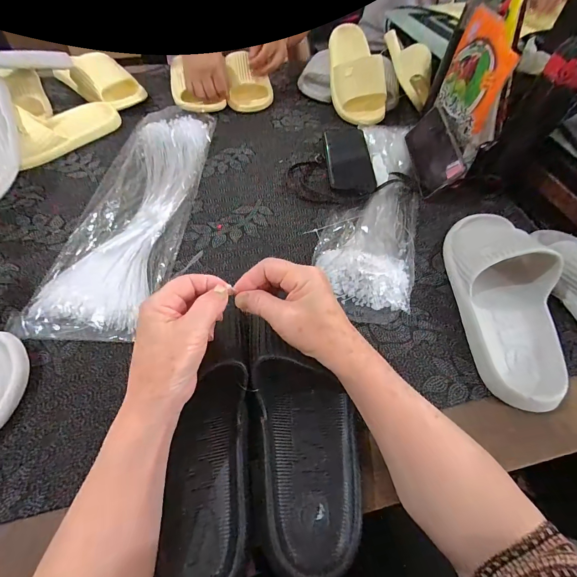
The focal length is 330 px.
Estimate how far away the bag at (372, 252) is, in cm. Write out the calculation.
Edges: (383, 185), (382, 325)
True size ≈ 20.1 cm
Size in pixels = sqrt((383 - 382)^2 + (325 - 185)^2) = 140 px
Distance = focal length * true size / size in pixels = 330 * 20.1 / 140 = 47.4 cm
